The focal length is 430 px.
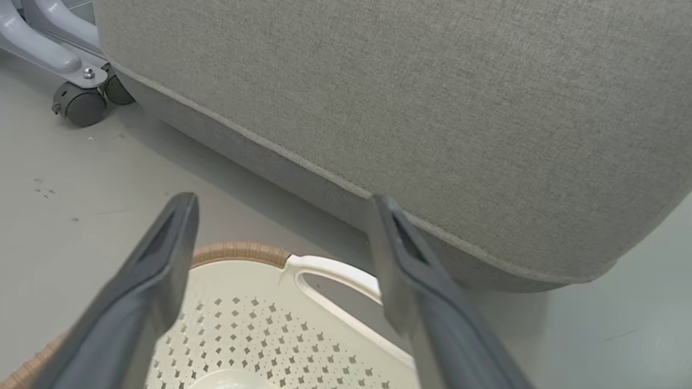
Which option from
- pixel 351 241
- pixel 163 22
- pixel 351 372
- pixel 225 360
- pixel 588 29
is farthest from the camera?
pixel 351 241

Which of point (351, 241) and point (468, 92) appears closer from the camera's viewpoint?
point (468, 92)

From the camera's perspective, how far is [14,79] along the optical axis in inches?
20.95

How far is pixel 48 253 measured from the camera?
0.38 meters

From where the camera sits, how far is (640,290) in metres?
0.57

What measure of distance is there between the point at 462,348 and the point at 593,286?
558mm

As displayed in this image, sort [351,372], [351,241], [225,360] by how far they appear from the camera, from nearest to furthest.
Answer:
[351,372] < [225,360] < [351,241]

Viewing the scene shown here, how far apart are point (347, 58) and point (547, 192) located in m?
0.17

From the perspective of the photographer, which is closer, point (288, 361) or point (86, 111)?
point (288, 361)

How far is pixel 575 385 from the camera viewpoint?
45.3 cm

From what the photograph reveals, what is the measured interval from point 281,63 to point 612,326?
1.513 feet

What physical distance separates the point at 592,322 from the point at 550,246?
22.6cm

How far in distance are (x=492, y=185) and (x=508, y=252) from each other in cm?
6.5

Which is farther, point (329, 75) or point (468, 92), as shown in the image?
point (329, 75)

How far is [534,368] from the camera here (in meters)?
0.45

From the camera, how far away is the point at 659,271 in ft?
1.98

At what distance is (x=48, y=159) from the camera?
457 millimetres

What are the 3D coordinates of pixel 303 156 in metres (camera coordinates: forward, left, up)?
(0.391, 0.039, 0.036)

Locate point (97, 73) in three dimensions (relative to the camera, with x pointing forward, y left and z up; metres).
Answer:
(0.495, 0.316, 0.157)

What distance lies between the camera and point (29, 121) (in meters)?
0.49

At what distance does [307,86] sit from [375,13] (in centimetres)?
7.8

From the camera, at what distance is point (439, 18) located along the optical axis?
284mm

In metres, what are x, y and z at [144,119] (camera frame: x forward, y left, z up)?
(0.545, 0.275, 0.103)
